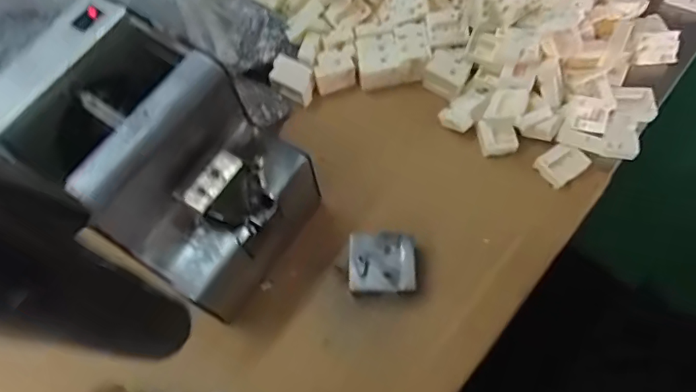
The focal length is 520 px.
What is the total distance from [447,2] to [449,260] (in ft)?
0.763

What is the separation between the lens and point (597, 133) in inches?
17.18

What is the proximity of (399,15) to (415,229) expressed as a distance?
0.195m

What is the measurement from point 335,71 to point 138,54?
0.169m

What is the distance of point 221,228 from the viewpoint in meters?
0.346

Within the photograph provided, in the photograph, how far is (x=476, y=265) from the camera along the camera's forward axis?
40.9cm

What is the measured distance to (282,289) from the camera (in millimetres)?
415

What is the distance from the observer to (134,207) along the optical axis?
34.1 cm

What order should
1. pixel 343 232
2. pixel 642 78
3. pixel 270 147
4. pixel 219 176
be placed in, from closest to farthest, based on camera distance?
pixel 219 176, pixel 270 147, pixel 343 232, pixel 642 78

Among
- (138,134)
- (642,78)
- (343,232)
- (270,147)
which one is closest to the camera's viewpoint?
(138,134)

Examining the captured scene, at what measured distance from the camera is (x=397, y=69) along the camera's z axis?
45.5 centimetres

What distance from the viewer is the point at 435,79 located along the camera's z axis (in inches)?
17.84

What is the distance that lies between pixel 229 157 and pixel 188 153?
1.15 inches

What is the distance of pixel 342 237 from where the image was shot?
1.397 feet

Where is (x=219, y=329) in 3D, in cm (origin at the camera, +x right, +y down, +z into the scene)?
(-9.8, 10.1, 39.5)

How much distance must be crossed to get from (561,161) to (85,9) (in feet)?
1.224

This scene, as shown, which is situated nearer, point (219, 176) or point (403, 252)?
point (219, 176)

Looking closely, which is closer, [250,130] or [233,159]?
[233,159]

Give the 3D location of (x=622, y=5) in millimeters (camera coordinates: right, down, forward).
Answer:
(245, -170, 463)

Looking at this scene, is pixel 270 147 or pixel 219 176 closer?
pixel 219 176

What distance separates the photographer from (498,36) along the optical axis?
1.446 feet

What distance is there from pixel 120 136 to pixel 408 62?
9.90 inches

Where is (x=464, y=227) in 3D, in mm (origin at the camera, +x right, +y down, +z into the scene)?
(95, 26, 424)
